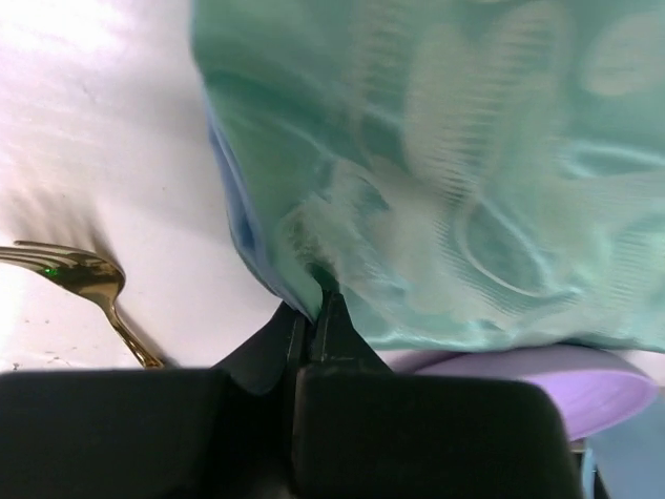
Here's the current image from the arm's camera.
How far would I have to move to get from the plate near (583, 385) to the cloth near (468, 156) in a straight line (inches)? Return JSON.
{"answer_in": 7.7}

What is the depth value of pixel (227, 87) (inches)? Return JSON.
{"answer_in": 3.7}

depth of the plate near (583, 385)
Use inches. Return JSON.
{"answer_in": 9.5}

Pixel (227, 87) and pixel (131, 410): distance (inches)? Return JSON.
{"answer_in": 3.2}

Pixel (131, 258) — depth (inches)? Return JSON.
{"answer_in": 5.4}

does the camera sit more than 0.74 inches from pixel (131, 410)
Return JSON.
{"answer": true}

